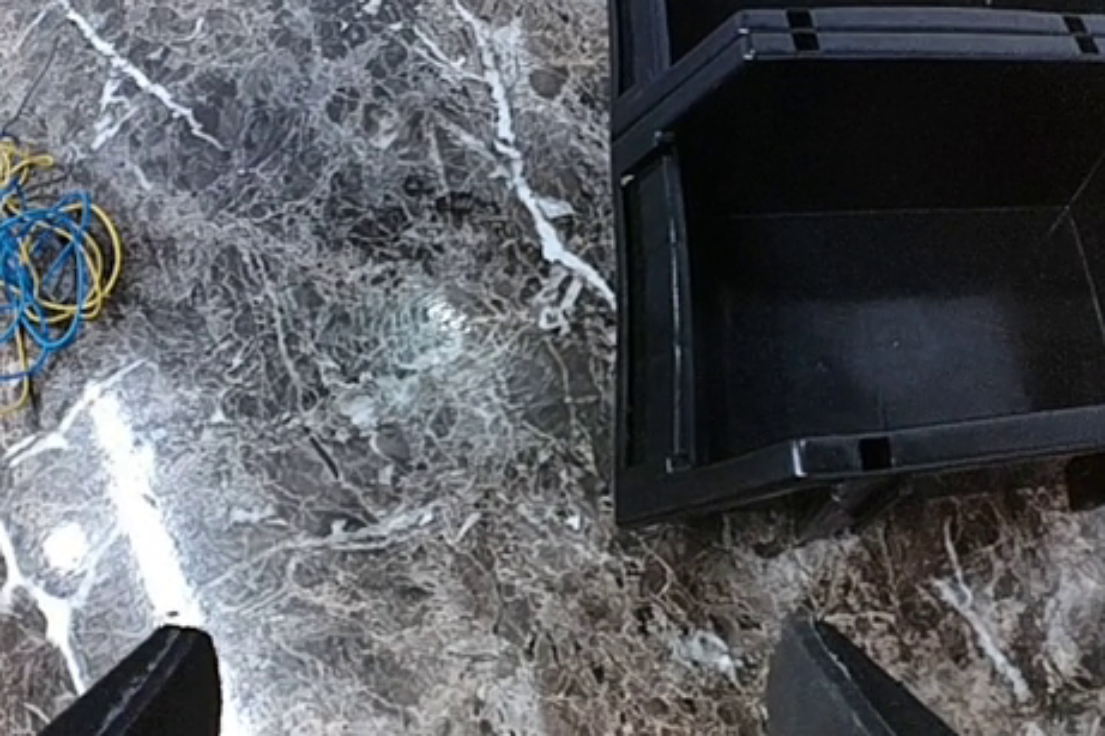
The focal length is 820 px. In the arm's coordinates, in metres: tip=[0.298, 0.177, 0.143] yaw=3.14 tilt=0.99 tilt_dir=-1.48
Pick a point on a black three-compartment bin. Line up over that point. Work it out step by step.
Black three-compartment bin: pixel (936, 238)
Going straight down, the gripper lands at: (561, 691)
Gap right in the picture: about 0.135 m
Gap up in the picture: about 0.132 m
Picture right, in the arm's axes = (cos(yaw), sin(yaw)) = (cos(3.14), sin(3.14)) = (-1.000, 0.002)
Picture up, in the arm's axes = (-sin(yaw), cos(yaw)) = (-0.002, -1.000)
Move = gap right * picture right + gap up * picture up = 0.135 * (-1.000, 0.002) + 0.132 * (-0.002, -1.000) = (-0.135, -0.132) m
New position = tip + move = (0.298, 0.177) + (-0.135, -0.132) = (0.163, 0.045) m
Length of the move = sqrt((-0.135)^2 + (-0.132)^2) = 0.189 m
Lined up already (within 0.02 m)? 0.189 >= 0.02, so no
